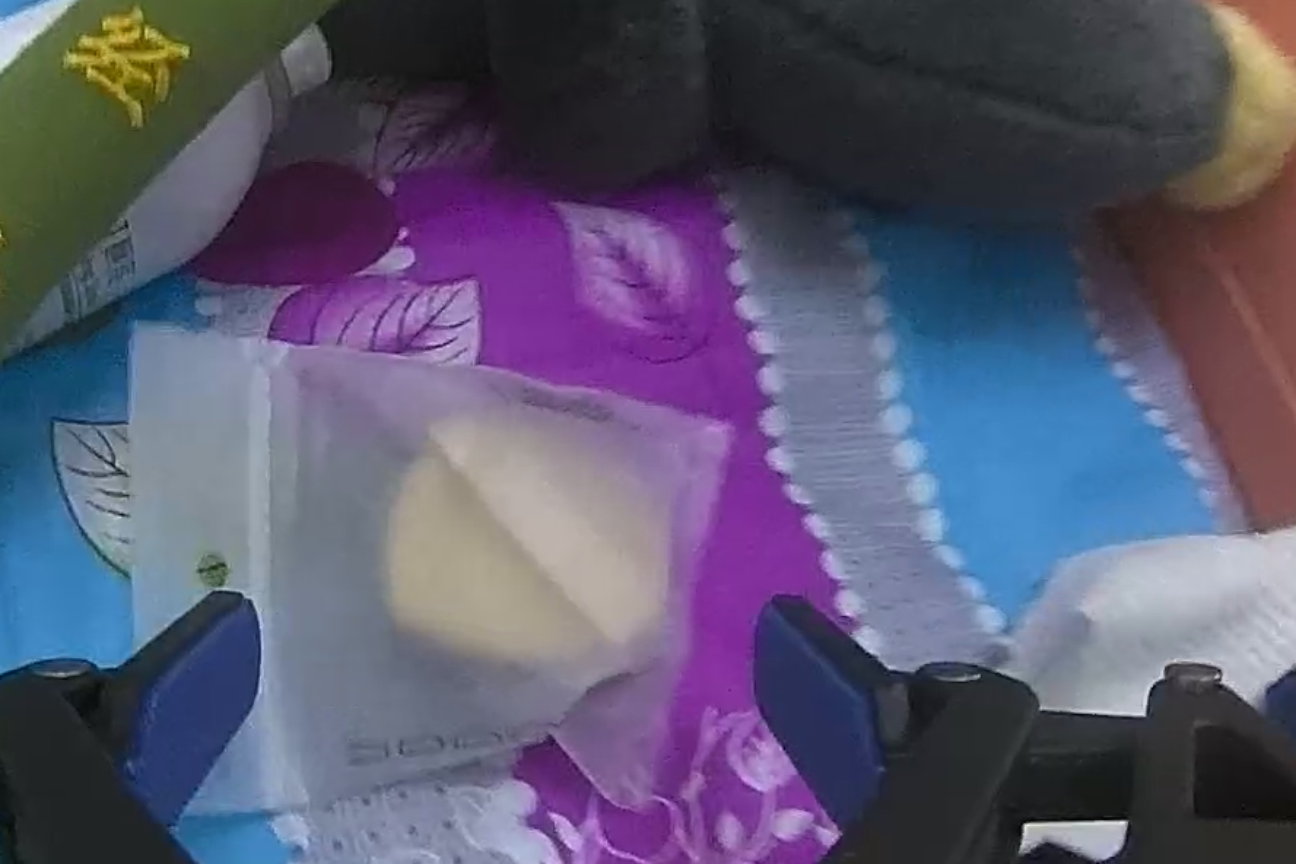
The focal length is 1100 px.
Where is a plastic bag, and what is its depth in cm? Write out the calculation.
Position in the image: (466, 553)
Endpoints: (133, 564), (685, 631)
Span in the image = √((685 − 133)² + (631 − 564)²) = 556 px
True span ≈ 9.5 cm
Distance = focal length × true span ÷ span in the image = 1100 × 9.5 ÷ 556 = 18.8 cm
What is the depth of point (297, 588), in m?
0.17
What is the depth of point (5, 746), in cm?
8.3
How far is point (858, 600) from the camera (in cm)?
21.5
